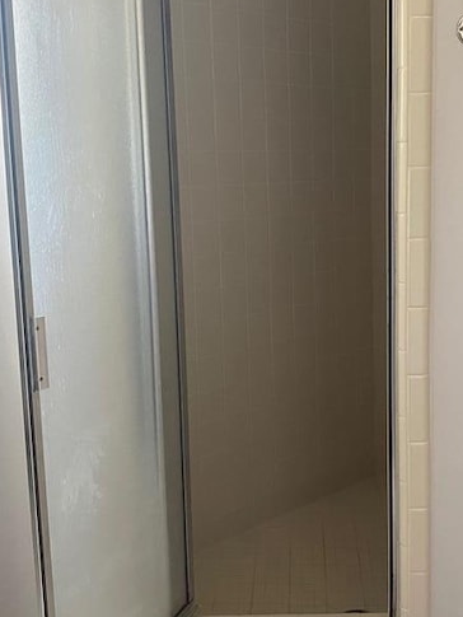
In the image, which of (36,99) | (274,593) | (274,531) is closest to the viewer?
(36,99)

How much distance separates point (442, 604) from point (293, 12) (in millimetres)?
2014

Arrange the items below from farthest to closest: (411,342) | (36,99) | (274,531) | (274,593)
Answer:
(274,531) → (274,593) → (411,342) → (36,99)

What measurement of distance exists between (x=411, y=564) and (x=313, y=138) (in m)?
1.62

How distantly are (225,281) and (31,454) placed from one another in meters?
1.45

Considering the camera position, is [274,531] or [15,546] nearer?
[15,546]

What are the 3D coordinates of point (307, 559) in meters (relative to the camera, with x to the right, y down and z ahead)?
(0.25, 0.81, 2.72)

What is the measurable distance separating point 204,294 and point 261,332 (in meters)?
0.29

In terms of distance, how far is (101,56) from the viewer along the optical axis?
1.74 metres

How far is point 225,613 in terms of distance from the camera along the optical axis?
228cm

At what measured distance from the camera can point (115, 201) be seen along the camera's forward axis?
181 cm

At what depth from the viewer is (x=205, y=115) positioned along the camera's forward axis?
2779 mm

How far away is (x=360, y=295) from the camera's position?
129 inches

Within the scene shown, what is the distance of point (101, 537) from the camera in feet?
5.99

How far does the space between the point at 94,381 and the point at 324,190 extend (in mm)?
1580

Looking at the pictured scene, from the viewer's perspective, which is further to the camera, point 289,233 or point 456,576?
point 289,233

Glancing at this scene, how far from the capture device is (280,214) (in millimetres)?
3010

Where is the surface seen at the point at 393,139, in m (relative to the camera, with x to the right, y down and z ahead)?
(0.37, -0.39, 1.88)

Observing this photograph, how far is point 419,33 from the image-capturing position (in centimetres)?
181

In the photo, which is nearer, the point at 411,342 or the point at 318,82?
the point at 411,342

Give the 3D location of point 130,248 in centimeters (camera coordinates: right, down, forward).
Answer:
(-22, -13, 188)

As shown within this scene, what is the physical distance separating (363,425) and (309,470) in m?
0.31

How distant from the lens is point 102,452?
182 cm
